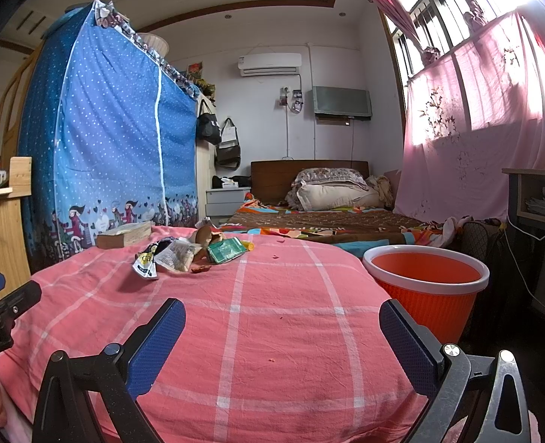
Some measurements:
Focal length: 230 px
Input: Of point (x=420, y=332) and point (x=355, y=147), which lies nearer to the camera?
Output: Point (x=420, y=332).
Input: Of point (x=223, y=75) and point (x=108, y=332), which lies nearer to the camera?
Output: Point (x=108, y=332).
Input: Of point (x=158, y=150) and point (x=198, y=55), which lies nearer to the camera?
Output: Point (x=158, y=150).
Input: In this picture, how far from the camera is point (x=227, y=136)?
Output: 270 centimeters.
